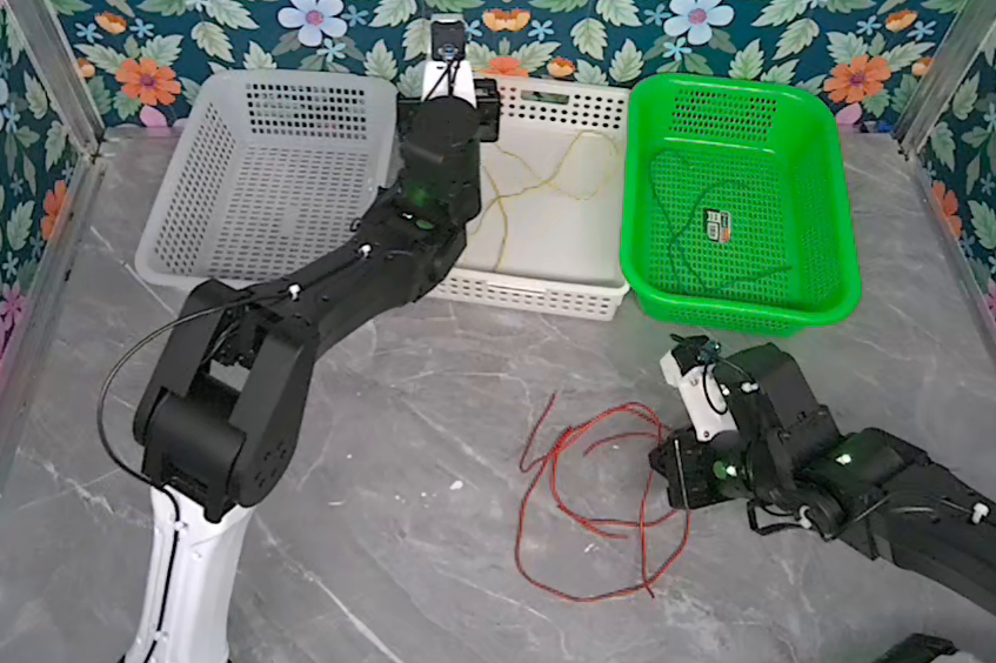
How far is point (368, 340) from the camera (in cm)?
101.4
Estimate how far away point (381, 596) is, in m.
0.837
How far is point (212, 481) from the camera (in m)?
0.547
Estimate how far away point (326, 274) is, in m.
0.635
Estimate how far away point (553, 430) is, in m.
0.943
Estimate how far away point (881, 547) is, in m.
0.587
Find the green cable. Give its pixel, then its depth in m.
(676, 240), 1.094 m
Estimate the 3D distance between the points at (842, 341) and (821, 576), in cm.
28.3
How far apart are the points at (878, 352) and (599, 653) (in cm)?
48.0
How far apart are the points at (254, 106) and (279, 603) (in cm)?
63.1
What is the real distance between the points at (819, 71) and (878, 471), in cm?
71.5
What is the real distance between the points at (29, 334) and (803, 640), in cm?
93.1
